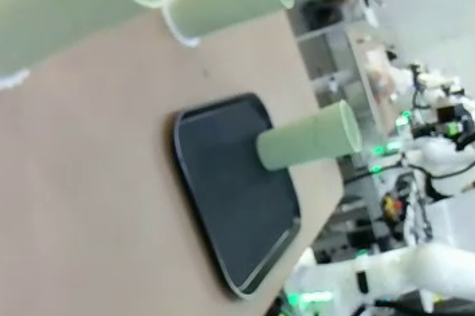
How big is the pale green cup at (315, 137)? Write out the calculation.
Actual span ≈ 17.2 cm
Edges: (259, 157), (357, 124)
Apparent span = √((357 − 259)² + (157 − 124)²) = 103 px
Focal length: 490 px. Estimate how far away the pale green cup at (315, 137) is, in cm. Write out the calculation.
Distance from the camera = focal length × actual span ÷ apparent span = 490 × 17.2 ÷ 103 = 81.8 cm
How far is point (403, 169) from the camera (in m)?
2.734
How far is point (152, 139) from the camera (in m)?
0.551
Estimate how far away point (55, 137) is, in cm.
40.8
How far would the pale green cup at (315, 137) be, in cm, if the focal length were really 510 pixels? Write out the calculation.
Distance from the camera = focal length × actual span ÷ apparent span = 510 × 17.2 ÷ 103 = 85.2 cm
